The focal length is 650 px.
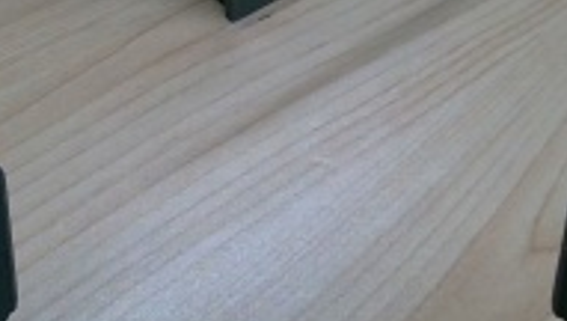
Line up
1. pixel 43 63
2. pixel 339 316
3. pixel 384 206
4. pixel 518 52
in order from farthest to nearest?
pixel 518 52
pixel 43 63
pixel 384 206
pixel 339 316

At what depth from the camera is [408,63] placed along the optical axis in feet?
0.670

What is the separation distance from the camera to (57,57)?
191 mm

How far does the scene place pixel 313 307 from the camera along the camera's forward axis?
0.145m

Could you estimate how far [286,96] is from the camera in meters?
0.189

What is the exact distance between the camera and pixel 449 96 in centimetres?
19.6

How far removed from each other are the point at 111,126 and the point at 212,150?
2.9cm

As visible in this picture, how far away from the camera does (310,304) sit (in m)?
0.145

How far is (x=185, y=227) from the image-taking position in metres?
0.156

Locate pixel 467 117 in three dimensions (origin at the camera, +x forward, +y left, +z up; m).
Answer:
(0.191, -0.052, 0.012)

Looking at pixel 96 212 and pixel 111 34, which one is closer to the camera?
pixel 96 212

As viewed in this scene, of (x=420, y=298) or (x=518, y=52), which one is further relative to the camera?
(x=518, y=52)

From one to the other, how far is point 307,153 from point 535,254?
6.1cm

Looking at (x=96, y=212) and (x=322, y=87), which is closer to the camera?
(x=96, y=212)

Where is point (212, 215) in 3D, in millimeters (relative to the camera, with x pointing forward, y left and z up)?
(159, 18, -14)

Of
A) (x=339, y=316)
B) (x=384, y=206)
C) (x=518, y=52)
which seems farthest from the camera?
(x=518, y=52)

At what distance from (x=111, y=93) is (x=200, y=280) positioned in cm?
6.7

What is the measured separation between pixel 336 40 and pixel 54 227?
0.107 metres

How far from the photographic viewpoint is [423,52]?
20.9 cm

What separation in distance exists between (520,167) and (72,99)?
0.125 meters

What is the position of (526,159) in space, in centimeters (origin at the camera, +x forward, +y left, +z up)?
(18.2, -6.6, 0.0)

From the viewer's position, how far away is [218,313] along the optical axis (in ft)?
0.464

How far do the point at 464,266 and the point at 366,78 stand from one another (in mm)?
67
